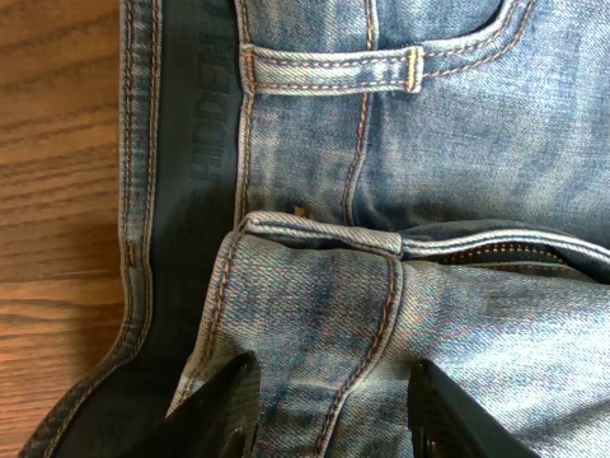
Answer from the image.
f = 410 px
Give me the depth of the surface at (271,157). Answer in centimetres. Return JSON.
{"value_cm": 12.5}

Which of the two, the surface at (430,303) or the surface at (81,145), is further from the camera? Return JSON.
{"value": "surface at (81,145)"}

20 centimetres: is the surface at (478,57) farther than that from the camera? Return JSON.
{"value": false}

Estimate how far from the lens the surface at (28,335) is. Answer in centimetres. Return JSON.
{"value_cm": 15.7}

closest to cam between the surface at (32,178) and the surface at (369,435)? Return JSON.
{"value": "surface at (369,435)"}

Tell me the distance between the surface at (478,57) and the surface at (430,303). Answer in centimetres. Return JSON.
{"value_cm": 7.2}

